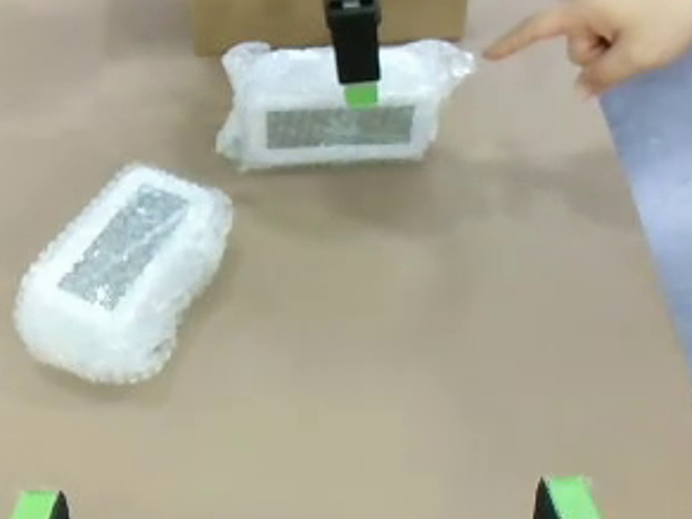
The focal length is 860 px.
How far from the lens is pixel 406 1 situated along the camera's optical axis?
2.348 feet

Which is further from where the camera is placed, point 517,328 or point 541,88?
point 541,88

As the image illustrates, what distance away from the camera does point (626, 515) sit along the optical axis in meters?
0.510

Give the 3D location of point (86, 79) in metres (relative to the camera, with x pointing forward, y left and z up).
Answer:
(0.711, 0.222, 0.156)

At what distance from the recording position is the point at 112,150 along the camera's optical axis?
0.665 metres

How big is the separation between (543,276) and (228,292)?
22.5 cm

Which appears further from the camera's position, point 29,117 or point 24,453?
point 29,117

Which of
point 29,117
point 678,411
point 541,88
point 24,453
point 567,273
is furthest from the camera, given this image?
point 541,88

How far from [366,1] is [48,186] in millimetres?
298

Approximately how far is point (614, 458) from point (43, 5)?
0.639 m

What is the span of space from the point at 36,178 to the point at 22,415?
0.674 ft

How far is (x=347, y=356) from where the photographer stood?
56.7 centimetres

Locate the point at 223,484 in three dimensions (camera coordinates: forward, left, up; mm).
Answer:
(511, 73, -137)

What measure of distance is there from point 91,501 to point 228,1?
41.3cm

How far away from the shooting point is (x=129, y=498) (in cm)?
50.2

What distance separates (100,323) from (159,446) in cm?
9.0

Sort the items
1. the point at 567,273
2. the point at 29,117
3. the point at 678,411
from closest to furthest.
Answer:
the point at 678,411
the point at 567,273
the point at 29,117

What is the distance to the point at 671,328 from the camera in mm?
594

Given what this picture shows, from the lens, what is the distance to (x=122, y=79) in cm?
71.3

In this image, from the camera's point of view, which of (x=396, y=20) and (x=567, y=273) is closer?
(x=567, y=273)

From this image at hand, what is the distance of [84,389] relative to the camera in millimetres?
543

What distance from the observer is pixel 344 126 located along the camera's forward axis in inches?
24.76

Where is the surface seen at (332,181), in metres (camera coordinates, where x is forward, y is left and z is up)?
(0.656, 0.010, 0.059)
